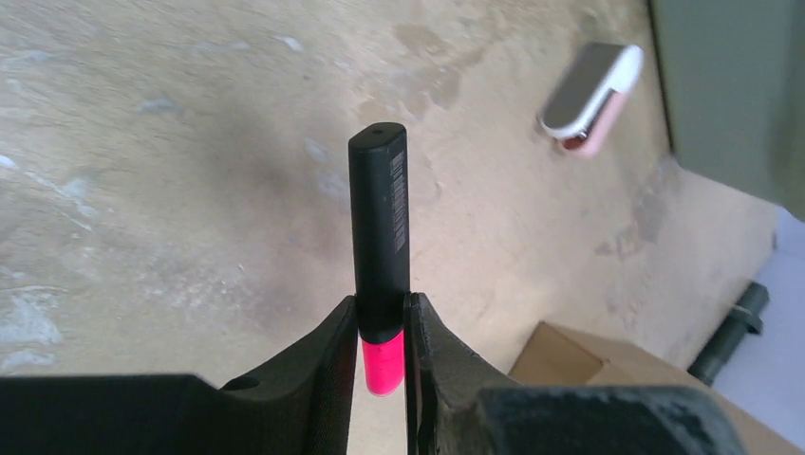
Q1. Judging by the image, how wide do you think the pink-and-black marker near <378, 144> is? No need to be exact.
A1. About 2 centimeters across.

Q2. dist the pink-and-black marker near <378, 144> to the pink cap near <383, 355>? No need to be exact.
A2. 7 centimeters or so.

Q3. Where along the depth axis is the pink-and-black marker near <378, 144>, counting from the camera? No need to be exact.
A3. Around 11 centimeters.

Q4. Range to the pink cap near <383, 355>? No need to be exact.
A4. Roughly 14 centimeters from the viewpoint.

